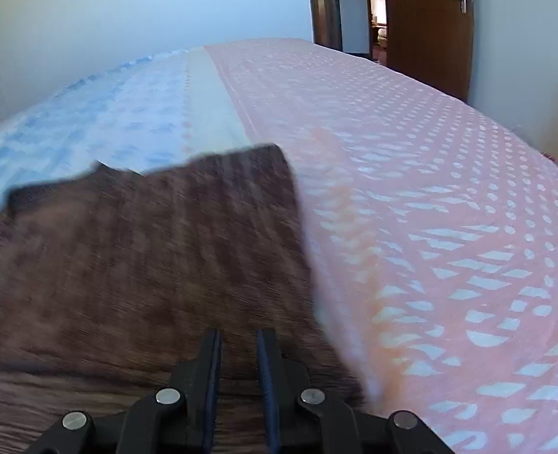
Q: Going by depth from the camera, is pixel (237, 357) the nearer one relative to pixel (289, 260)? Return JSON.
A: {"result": true}
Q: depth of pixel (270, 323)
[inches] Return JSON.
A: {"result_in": 5.0}
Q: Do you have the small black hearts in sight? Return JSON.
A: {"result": false}
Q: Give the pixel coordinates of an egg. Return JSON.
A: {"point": null}
